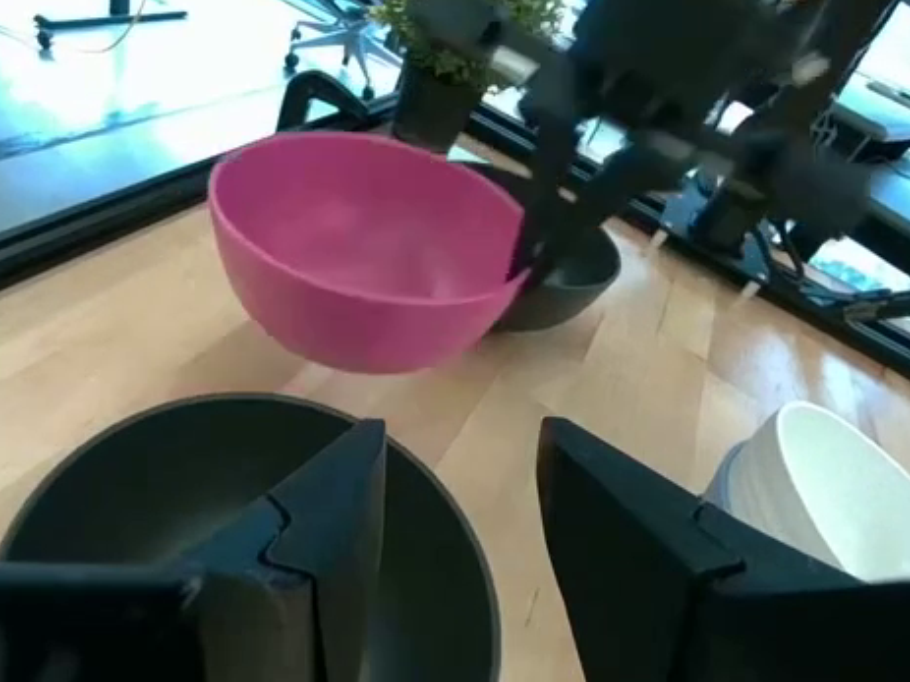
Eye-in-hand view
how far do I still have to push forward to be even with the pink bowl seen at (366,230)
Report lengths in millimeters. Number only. 253
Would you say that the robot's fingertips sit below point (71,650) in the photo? no
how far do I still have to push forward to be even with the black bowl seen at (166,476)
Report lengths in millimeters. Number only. 106
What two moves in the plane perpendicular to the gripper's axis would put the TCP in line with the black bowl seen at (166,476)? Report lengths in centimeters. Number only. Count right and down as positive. (-9.9, 7.4)
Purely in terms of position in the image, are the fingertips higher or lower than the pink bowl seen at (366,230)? lower
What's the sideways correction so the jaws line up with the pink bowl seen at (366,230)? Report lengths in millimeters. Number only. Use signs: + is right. -32
